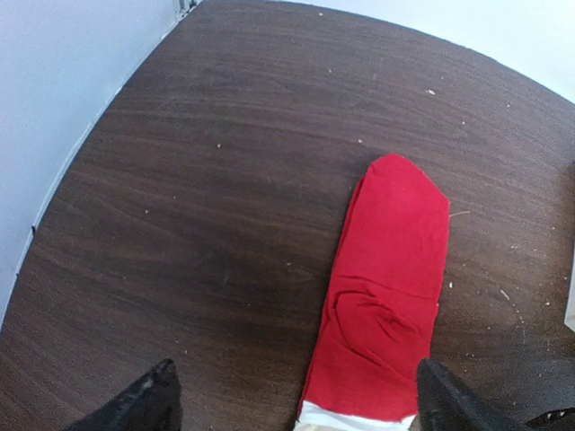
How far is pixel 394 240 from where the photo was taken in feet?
0.717

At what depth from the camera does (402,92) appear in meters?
0.315

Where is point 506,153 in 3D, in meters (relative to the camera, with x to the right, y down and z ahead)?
(0.249, -0.084, 0.292)

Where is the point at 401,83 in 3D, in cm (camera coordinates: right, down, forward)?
(12.7, -16.9, 32.2)

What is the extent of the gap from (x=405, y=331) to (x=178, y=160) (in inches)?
9.13

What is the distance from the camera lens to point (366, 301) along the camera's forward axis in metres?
0.198

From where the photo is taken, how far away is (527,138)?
311 millimetres

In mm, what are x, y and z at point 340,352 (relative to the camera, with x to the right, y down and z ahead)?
(29, 83, 182)

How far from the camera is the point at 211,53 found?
32.6 cm

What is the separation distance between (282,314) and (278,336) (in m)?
0.015

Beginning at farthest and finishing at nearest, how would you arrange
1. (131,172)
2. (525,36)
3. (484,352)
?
1. (525,36)
2. (131,172)
3. (484,352)

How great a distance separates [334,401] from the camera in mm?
166

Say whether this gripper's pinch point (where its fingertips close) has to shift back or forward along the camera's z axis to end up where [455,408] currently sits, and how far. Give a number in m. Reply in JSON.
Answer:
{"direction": "back", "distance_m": 0.029}

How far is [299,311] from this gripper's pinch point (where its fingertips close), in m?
0.112

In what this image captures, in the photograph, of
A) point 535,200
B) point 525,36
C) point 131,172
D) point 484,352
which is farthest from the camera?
point 525,36

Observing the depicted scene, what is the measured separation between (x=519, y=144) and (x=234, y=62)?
37.0 centimetres

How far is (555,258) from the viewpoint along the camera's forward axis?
238mm

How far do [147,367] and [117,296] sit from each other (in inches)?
2.30

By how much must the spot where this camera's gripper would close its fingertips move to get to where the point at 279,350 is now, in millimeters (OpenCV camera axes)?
(-12, 33, 98)

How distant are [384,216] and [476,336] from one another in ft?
0.410

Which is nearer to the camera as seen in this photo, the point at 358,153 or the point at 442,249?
the point at 442,249

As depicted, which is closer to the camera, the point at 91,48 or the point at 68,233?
the point at 68,233

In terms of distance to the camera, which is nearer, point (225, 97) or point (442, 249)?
point (442, 249)

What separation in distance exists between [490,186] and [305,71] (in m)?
0.239

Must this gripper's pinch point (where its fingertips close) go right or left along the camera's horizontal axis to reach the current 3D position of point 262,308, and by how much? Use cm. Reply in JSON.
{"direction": "left", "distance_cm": 2.4}

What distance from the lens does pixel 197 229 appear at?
0.225m

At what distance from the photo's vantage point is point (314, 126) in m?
0.279
